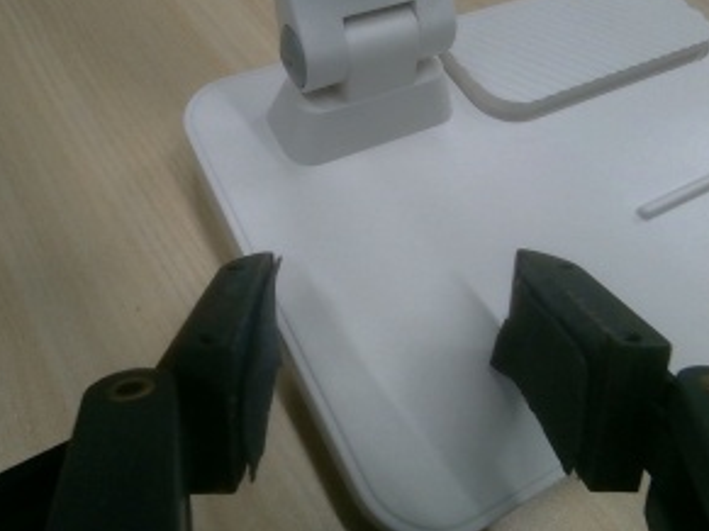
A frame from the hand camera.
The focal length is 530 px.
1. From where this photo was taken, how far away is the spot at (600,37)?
approximately 0.153 m
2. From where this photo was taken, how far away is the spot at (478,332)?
approximately 0.112 m
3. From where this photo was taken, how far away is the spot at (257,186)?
approximately 0.125 m
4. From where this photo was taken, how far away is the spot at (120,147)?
approximately 0.149 m
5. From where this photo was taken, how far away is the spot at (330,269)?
approximately 0.117 m
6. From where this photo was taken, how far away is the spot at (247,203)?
approximately 0.123 m
